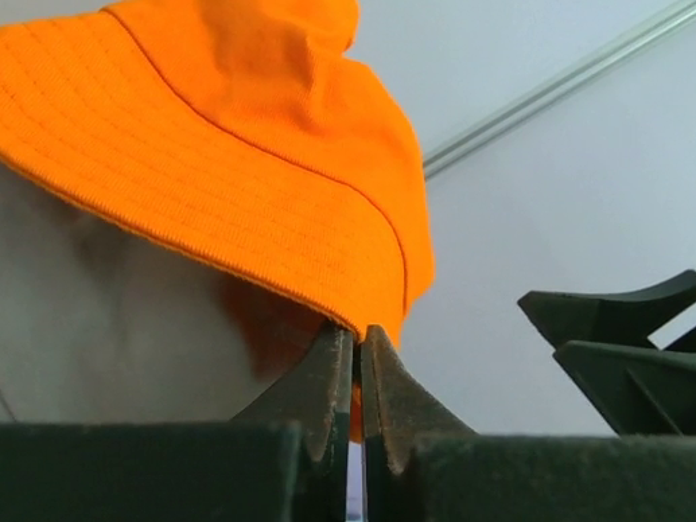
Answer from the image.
Q: What distance is point (447, 349) from the camera at?
A: About 890 mm
Q: Need to know how much deeper point (610, 127) is than point (393, 38).
A: About 196 mm
Q: What is the direct line distance between point (520, 374) and point (193, 69)?
A: About 778 mm
Q: Depth estimate for point (531, 234), please.
A: About 878 mm
Q: Point (447, 349) to point (378, 74), how far?
A: About 421 mm
